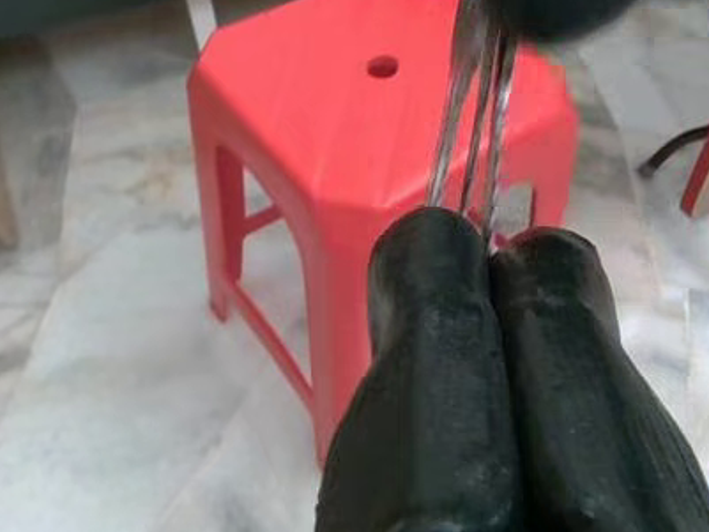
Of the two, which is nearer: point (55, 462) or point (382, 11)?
point (382, 11)

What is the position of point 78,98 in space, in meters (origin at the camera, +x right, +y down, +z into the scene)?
(-0.433, -0.265, 1.169)

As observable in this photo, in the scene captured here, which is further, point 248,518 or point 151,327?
point 151,327

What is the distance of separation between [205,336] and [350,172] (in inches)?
18.12

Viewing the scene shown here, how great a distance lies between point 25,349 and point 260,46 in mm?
525

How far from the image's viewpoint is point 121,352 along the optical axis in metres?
0.918

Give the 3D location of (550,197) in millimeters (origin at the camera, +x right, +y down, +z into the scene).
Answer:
(183, -64, 663)

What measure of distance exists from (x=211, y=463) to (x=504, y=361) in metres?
0.824

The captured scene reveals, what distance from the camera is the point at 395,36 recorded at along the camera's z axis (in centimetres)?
62.8

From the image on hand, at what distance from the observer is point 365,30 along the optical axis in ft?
2.070

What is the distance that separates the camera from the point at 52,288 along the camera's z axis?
96.7 centimetres

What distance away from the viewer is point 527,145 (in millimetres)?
582

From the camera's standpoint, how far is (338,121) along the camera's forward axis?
1.866 ft

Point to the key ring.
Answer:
[471,96]

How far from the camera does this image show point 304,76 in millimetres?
599

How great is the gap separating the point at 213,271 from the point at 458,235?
802mm

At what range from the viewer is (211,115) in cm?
63.0

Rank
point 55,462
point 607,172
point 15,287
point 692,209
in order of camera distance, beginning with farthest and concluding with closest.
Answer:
point 607,172 → point 15,287 → point 55,462 → point 692,209
